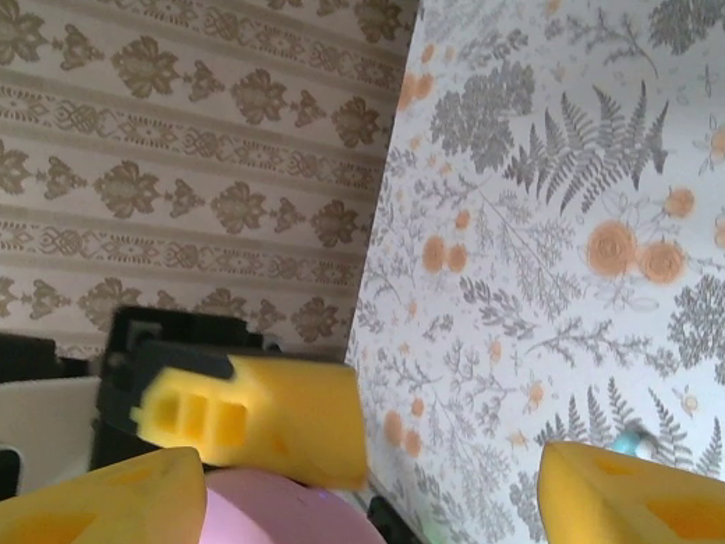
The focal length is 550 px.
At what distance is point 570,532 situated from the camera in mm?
82

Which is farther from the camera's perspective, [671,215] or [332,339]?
[332,339]

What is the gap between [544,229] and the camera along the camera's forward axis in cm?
45.0

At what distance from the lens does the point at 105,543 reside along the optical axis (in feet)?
0.205

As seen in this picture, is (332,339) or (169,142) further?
(332,339)

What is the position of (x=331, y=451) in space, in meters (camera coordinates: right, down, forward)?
(-0.007, 0.040, 0.122)

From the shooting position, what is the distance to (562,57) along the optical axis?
1.473 ft

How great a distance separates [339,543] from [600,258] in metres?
0.353

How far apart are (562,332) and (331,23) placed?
0.498 metres

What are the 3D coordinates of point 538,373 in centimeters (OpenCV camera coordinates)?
(14.2, 8.1, 43.9)

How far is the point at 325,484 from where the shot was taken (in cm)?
11.9

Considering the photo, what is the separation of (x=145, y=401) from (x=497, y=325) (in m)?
0.387

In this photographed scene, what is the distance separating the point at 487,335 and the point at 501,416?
72 mm

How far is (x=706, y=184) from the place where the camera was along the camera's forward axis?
1.102ft

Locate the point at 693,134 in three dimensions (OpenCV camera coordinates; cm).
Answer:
(21.4, -8.9, 34.6)

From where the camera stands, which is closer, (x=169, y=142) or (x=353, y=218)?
(x=169, y=142)

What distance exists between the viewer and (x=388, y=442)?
62.3 cm

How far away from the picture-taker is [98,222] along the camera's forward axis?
2.078 feet

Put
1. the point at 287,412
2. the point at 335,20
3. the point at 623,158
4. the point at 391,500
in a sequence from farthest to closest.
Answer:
the point at 335,20
the point at 391,500
the point at 623,158
the point at 287,412

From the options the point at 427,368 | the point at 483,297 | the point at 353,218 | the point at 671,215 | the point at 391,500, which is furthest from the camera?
the point at 353,218

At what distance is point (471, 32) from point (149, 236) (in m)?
0.439

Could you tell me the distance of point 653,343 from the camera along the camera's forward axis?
35.7cm

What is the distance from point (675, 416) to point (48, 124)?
645mm
